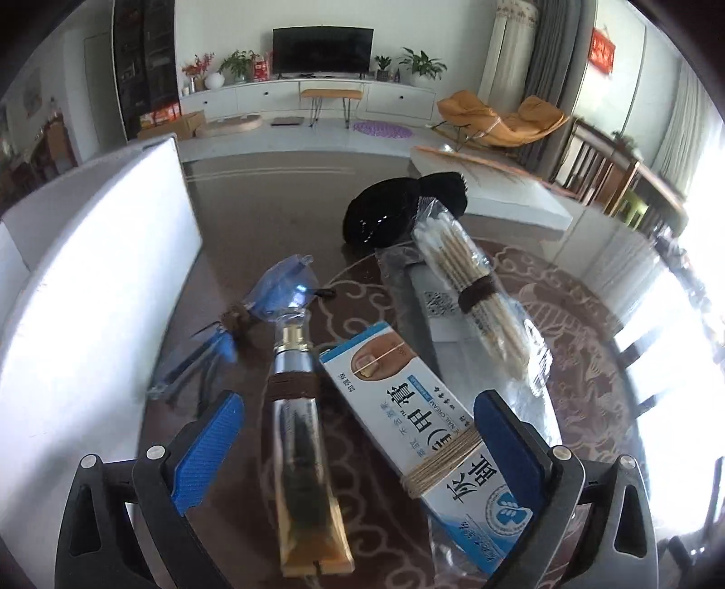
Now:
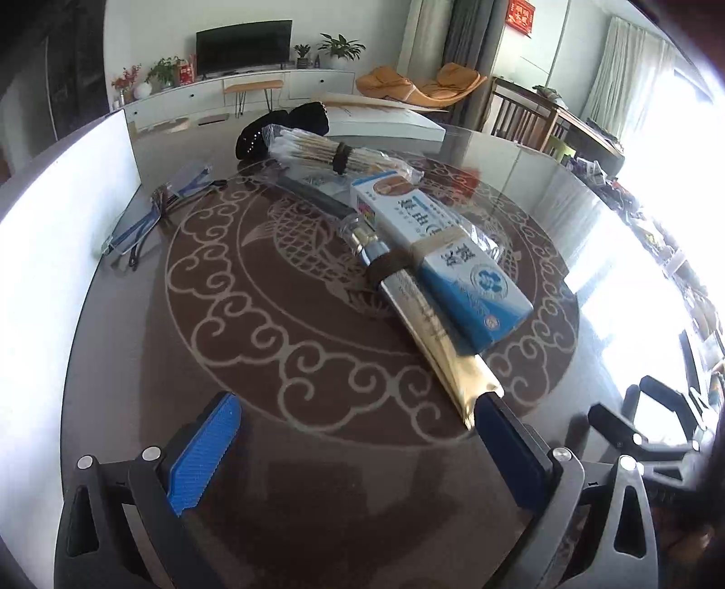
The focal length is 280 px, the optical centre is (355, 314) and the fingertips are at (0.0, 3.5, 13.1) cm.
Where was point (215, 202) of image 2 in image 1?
[322, 336]
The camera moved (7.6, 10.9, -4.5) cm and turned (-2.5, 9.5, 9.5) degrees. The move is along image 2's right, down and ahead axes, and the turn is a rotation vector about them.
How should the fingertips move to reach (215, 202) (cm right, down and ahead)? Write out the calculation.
In image 1: (322, 336)
Lens distortion: too large to triangulate
Depth by eye ≈ 20.7 cm
Right of the camera ≈ -12.1 cm
Down from the camera ≈ -9.7 cm
Offset = (right, down, depth) - fingertips = (-12.1, -9.7, 20.7) - (0.0, 3.5, 13.1) = (-12.1, -13.2, 7.6) cm
Would the fingertips close on that exact spot? no
